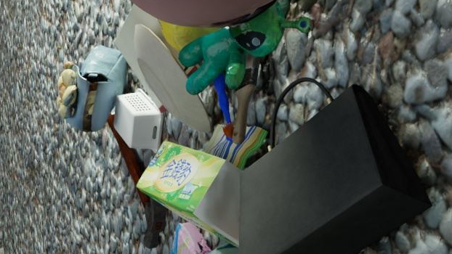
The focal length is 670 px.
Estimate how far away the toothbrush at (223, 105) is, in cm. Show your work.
Edges: (218, 76), (230, 136)
True span across the view: about 8.1 cm
Span in pixels = sqrt((230 - 218)^2 + (136 - 76)^2) = 61 px
Distance from the camera = focal length * true span / span in pixels = 670 * 8.1 / 61 = 89.0 cm
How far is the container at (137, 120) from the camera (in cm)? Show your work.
Edges: (137, 88), (137, 149)
True span across the view: about 10.8 cm
Span in pixels = 149 - 88 = 61 px
Distance from the camera = focal length * true span / span in pixels = 670 * 10.8 / 61 = 118.6 cm
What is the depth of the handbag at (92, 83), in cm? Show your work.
Edges: (110, 47), (86, 131)
True span across the view: about 16.3 cm
Span in pixels = sqrt((110 - 86)^2 + (131 - 47)^2) = 87 px
Distance from the camera = focal length * true span / span in pixels = 670 * 16.3 / 87 = 125.5 cm
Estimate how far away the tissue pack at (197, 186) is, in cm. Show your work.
Edges: (136, 184), (238, 236)
True span across the view: about 14.8 cm
Span in pixels = sqrt((238 - 136)^2 + (236 - 184)^2) = 114 px
Distance from the camera = focal length * true span / span in pixels = 670 * 14.8 / 114 = 87.0 cm
